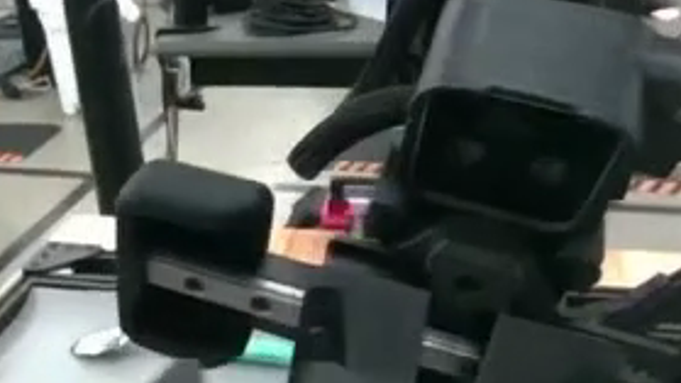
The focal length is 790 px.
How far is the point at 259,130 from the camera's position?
3633 millimetres

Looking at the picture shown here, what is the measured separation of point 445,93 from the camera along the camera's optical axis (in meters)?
0.188

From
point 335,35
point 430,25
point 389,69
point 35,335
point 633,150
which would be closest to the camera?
point 633,150

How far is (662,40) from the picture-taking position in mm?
199

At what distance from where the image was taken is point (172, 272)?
216 mm

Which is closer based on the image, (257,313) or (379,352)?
(379,352)

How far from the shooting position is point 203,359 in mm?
238

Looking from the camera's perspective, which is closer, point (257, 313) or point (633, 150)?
point (633, 150)

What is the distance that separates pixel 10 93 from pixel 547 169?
4.596 m

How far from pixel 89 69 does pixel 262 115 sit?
1903mm

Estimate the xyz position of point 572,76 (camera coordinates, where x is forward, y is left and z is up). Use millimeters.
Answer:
(186, -48, 24)

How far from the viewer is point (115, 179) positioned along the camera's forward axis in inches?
80.85

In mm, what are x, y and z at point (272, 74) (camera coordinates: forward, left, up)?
(1039, 92, 150)

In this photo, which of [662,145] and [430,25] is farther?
[430,25]

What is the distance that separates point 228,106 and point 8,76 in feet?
4.577

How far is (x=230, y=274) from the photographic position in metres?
0.216

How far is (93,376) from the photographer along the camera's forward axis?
1.966ft

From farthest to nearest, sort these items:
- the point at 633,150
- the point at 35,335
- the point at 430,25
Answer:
the point at 35,335 → the point at 430,25 → the point at 633,150

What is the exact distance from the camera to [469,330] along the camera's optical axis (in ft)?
0.678

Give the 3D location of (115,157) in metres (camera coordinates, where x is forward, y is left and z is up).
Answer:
(2.025, 0.591, 0.092)

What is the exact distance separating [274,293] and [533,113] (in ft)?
0.260

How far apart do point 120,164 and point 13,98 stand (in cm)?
258.5

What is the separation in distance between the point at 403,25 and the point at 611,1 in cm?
6.3
